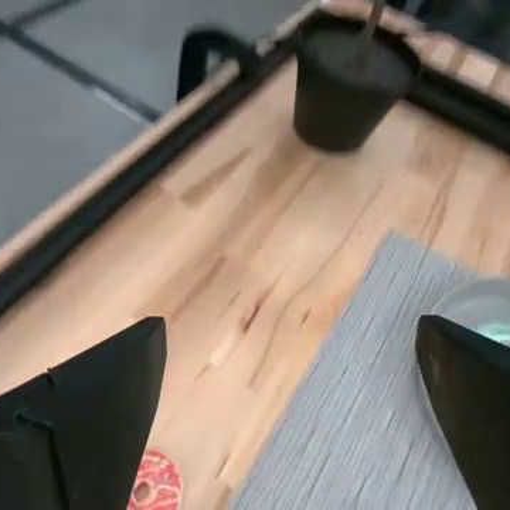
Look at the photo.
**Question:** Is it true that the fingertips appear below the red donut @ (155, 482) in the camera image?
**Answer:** No.

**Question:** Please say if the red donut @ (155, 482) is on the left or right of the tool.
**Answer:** Left.

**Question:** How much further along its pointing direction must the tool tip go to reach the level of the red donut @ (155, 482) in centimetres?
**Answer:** Around 12.4 cm.

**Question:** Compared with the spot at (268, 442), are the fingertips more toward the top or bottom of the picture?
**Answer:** Top.

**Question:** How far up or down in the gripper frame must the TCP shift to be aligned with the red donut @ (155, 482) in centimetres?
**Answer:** Down by 17.3 cm.

